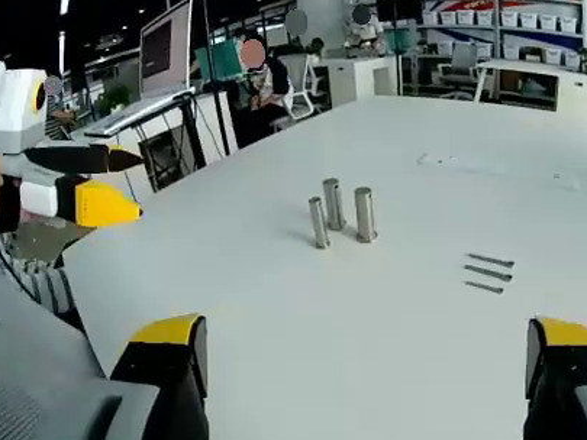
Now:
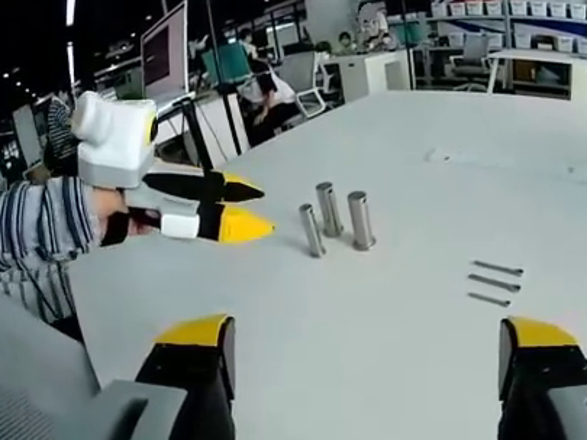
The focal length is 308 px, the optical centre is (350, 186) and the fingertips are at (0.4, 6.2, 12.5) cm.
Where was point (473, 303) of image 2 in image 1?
[469, 291]
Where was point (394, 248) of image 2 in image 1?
[395, 241]
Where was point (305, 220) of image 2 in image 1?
[313, 213]
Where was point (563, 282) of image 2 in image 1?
[554, 276]
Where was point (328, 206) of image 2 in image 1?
[333, 201]
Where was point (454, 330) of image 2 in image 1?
[453, 314]
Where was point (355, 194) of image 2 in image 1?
[361, 190]
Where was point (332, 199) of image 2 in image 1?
[337, 194]
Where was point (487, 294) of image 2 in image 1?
[481, 282]
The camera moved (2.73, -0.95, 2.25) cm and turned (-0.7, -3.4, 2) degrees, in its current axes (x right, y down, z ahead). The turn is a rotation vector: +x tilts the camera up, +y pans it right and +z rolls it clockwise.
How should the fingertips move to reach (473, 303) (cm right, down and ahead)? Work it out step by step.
Same point in image 1: (469, 291)
Lens distortion: significant, but it mostly cancels in the depth
With the camera's turn undone = (469, 291) rotated by (0.7, 3.4, -2) degrees = (494, 285)
Shift in x = 494 - 473 = 21 px
Pixels from centre = 494 - 350 = 144 px
Depth = (focal length × move right - pixels from centre × move ahead) / shift = (308 × 2.73 - 144 × 2.25) / 21 = (840.84 - 324) / 21 = 516.84 / 21 = 24.6 cm
Right of the camera ≈ 11.0 cm
Down from the camera ≈ 10.5 cm
From the fingertips = (right, down, depth) - fingertips = (11.0, 10.5, 24.6) - (0.4, 6.2, 12.5) = (10.6, 4.3, 12.1) cm
If I closed now, would that point be between the fingertips? no
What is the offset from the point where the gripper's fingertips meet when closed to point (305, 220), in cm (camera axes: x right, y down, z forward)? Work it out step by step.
Same point in image 1: (313, 213)
Lens distortion: small
With the camera's turn undone = (313, 213) rotated by (0.7, 3.4, -2) degrees = (332, 210)
Shift in x = 332 - 305 = 27 px
Pixels from centre = 332 - 350 = -18 px
Depth = (focal length × move right - pixels from centre × move ahead) / shift = (308 × 2.73 - (-18) × 2.25) / 27 = (840.84 - (-40.5)) / 27 = 881.34 / 27 = 32.6 cm
Right of the camera ≈ -4.9 cm
Down from the camera ≈ 3.7 cm
From the fingertips = (right, down, depth) - fingertips = (-4.9, 3.7, 32.6) - (0.4, 6.2, 12.5) = (-5.3, -2.5, 20.1) cm
If I closed now, would that point be between the fingertips? no
